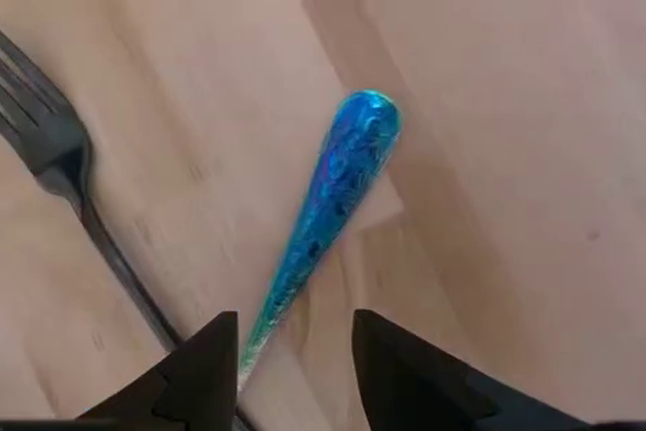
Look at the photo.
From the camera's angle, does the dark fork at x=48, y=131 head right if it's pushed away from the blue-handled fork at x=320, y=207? No
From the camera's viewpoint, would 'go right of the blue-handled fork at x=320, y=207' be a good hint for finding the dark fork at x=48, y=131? No
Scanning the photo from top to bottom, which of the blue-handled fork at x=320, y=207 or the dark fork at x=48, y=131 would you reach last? The blue-handled fork
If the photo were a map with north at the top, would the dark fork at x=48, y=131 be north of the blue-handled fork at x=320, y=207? Yes
